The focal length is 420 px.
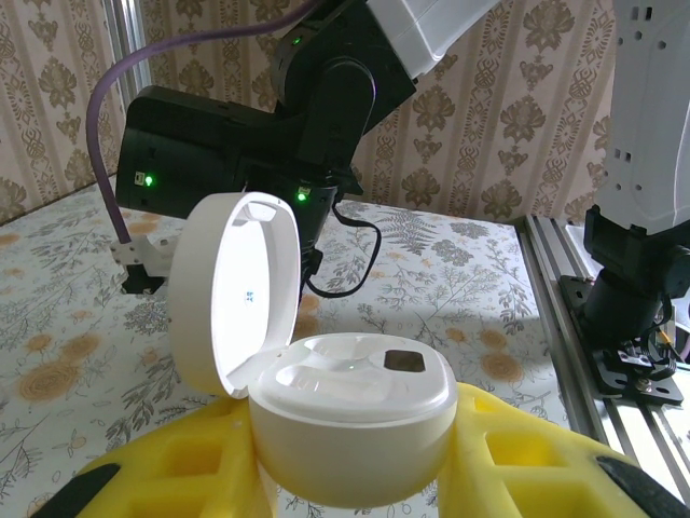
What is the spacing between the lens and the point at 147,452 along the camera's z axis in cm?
6.8

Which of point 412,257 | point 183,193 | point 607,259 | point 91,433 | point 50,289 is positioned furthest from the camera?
point 412,257

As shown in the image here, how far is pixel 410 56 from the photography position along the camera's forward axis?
0.228 meters

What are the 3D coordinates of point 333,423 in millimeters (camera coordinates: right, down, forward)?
(-2, 27, 68)

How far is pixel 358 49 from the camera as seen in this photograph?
217 mm

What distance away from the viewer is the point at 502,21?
0.603 metres

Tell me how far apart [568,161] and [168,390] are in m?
0.657

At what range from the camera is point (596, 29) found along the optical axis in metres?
0.585

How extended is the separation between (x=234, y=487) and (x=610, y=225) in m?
0.426

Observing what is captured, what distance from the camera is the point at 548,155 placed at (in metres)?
0.676

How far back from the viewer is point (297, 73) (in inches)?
8.51

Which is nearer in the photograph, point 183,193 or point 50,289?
point 183,193

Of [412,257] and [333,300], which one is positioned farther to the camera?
[412,257]

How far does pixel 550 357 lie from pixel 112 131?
0.785 m

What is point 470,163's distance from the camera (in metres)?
0.709

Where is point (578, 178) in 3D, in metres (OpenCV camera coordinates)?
(0.376, -0.133, 0.682)

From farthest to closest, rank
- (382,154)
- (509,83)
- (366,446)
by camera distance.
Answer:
(382,154)
(509,83)
(366,446)

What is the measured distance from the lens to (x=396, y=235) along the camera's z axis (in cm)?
62.3

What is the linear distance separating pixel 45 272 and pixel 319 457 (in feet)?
1.757

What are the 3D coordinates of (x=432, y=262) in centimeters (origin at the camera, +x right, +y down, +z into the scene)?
(11.3, 0.4, 56.4)

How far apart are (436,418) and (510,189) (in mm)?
710

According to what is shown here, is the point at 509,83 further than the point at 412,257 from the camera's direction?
Yes

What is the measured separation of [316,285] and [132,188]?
0.293m
